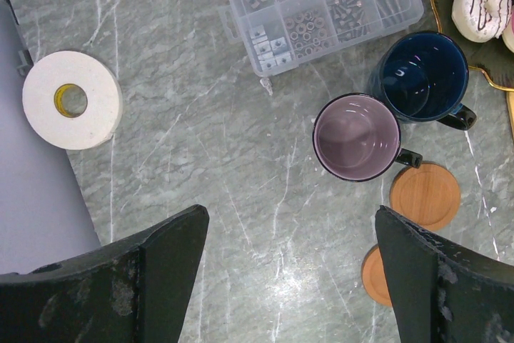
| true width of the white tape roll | 0.122 metres. |
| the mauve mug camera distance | 0.389 metres. |
